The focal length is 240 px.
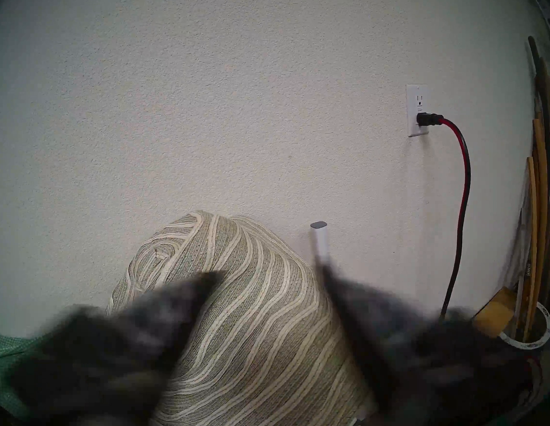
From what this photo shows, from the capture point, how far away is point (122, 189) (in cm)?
34.0

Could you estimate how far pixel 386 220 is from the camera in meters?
0.53

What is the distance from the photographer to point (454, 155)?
1.849ft

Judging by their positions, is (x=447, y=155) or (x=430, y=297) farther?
(x=430, y=297)

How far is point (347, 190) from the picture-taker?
18.69 inches

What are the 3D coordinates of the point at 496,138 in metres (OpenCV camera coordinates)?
(0.698, -0.232, 0.626)

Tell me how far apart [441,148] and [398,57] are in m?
0.24

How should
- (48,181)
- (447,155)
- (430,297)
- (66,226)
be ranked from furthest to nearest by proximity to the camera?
(430,297)
(447,155)
(66,226)
(48,181)

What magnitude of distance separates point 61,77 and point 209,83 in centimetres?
22.1

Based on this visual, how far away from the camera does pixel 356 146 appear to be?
457mm

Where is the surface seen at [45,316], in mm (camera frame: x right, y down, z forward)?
(-416, 191, 337)

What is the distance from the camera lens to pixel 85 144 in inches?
11.99

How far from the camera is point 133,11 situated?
27.5cm

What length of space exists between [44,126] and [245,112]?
307mm

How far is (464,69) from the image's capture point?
51.3 cm

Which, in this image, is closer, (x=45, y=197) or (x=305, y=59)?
(x=45, y=197)

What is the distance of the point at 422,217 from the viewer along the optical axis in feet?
1.88

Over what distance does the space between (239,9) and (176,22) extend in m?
0.10

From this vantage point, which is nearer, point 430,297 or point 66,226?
point 66,226

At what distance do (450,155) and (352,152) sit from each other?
31.6 centimetres

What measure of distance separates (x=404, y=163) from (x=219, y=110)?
40.4 centimetres

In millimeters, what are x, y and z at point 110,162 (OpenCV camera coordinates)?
(-244, -76, 324)

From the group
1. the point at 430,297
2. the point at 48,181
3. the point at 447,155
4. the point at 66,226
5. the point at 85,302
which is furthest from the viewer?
the point at 430,297
